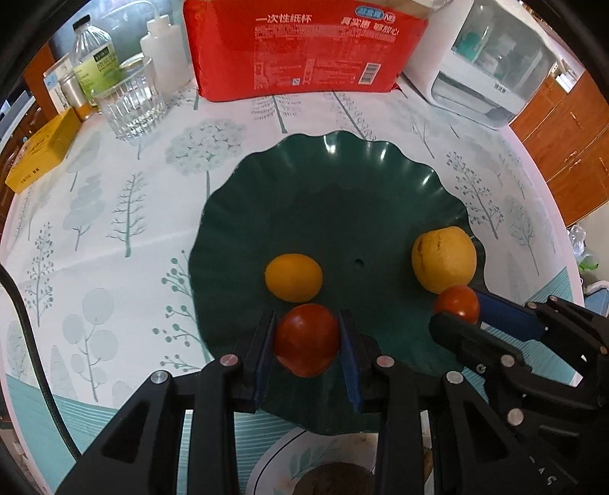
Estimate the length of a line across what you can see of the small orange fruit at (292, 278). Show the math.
Physical size ≈ 3.7 cm
Edges: (264, 278), (322, 278)
Size in pixels = 322 − 264 = 58 px
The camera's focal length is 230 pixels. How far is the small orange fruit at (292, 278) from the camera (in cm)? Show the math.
Distance from the camera = focal length × physical size / size in pixels = 230 × 3.7 / 58 = 14.7 cm
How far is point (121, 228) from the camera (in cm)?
16.8
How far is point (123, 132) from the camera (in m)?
0.192
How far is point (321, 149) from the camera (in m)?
0.190
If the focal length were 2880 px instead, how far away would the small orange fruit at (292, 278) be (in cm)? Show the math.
Distance from the camera = focal length × physical size / size in pixels = 2880 × 3.7 / 58 = 183.7 cm
